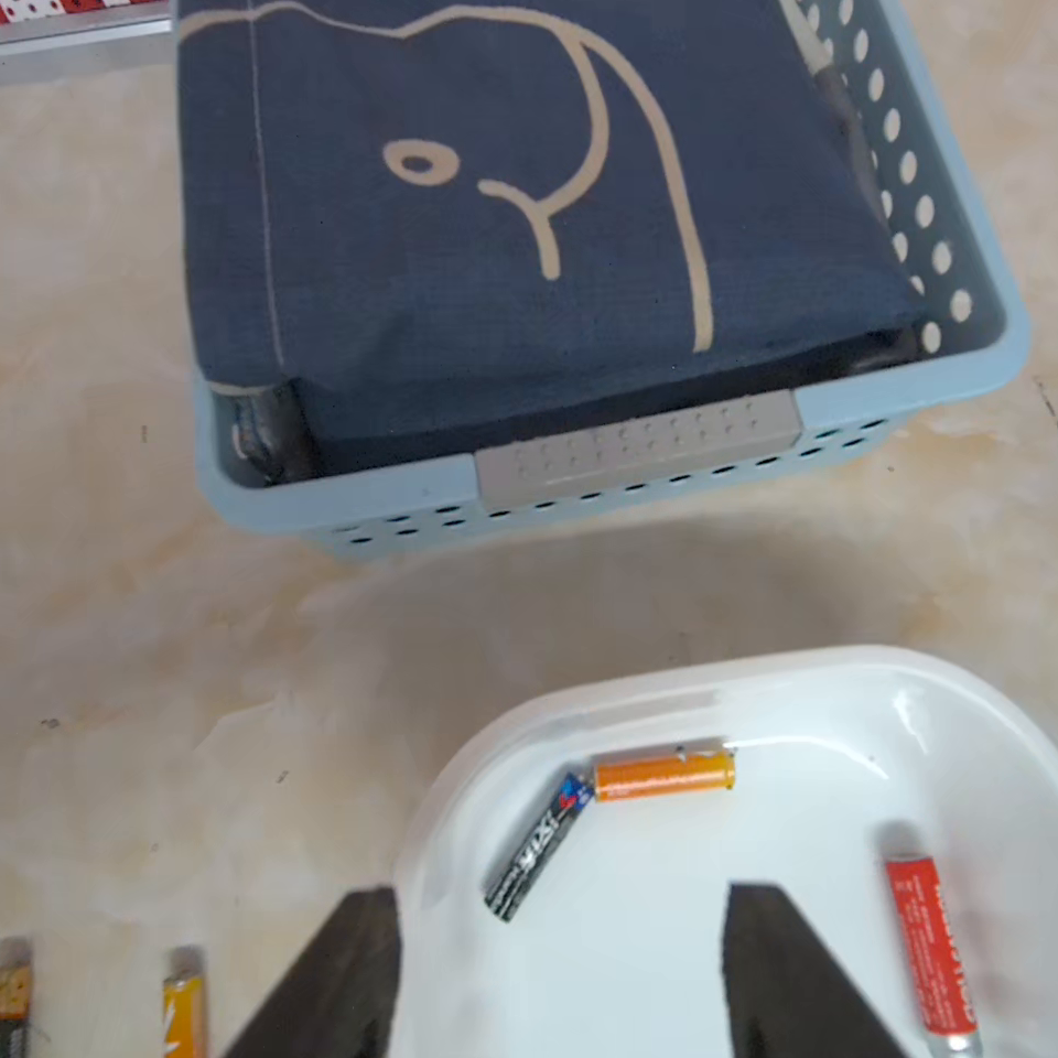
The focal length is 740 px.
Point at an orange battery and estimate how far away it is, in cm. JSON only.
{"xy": [661, 775], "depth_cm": 22.5}
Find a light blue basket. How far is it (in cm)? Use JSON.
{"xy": [967, 233], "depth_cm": 20.1}
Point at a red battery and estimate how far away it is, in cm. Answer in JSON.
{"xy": [930, 953], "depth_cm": 21.0}
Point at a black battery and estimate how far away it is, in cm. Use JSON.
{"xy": [533, 849], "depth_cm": 22.1}
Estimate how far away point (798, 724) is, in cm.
23.0
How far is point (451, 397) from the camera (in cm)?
19.1
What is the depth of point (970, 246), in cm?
20.1
